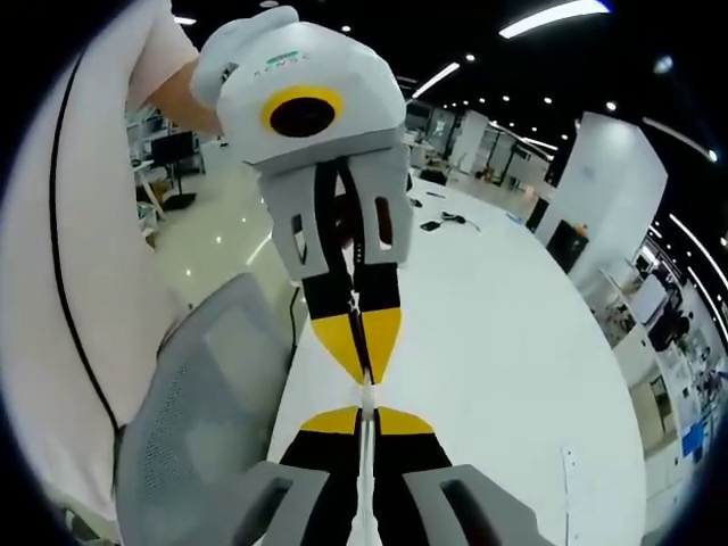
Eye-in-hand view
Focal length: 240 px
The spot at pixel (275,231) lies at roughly 12.1 cm from the camera.
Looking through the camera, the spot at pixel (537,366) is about 47.2 cm away.
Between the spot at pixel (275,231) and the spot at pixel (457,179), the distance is 580.4 cm.
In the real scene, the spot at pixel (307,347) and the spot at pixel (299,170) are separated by 34.9 cm, point to point.
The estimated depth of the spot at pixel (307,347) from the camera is 40.7 cm.
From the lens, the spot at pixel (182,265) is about 173.9 cm away.
